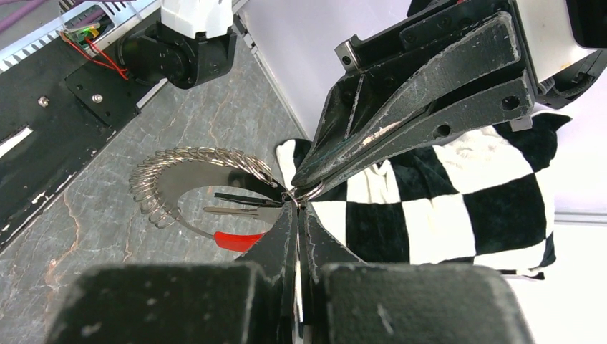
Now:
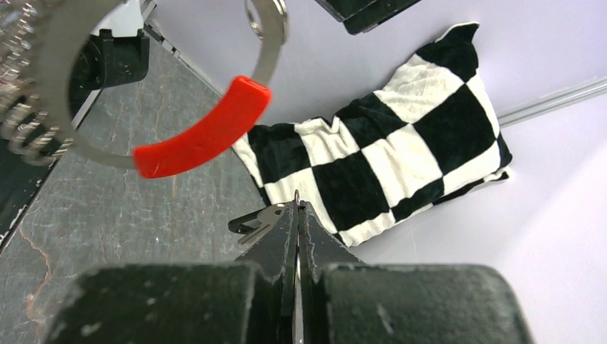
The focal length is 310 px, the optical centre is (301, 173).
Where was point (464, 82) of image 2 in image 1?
[533, 171]
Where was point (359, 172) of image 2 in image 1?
[392, 223]
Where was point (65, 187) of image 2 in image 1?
[115, 162]
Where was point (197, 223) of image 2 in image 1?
[221, 225]
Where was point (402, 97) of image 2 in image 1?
[461, 163]
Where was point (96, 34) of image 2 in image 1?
[192, 37]
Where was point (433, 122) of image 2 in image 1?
[485, 201]
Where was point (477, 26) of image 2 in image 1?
[569, 119]
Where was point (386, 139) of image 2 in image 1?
[430, 200]
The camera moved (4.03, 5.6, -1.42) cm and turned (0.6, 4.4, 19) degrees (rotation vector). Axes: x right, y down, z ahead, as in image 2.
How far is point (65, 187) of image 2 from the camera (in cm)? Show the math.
Match in image 1: (115, 162)
Lens distortion: small
Without the rotation = (115, 162) rotated by (-0.6, -4.4, -19) degrees = (89, 233)
Parallax in y = 233 - 187 = 46 px
Pixels from centre = 233 - 173 = 60 px
Depth = (focal length · move down - pixels from centre · move ahead) / parallax = (310 · 5.6 - 60 · (-1.42)) / 46 = (1736 - (-85.2)) / 46 = 1821.2 / 46 = 39.6 cm
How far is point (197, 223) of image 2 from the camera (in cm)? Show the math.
Match in image 1: (221, 225)
Lens distortion: small
Without the rotation = (221, 225) rotated by (-0.6, -4.4, -19) degrees = (218, 257)
Parallax in y = 257 - 223 = 34 px
Pixels from centre = 257 - 173 = 84 px
Depth = (focal length · move down - pixels from centre · move ahead) / parallax = (310 · 5.6 - 84 · (-1.42)) / 34 = (1736 - (-119.28)) / 34 = 1855.28 / 34 = 54.6 cm
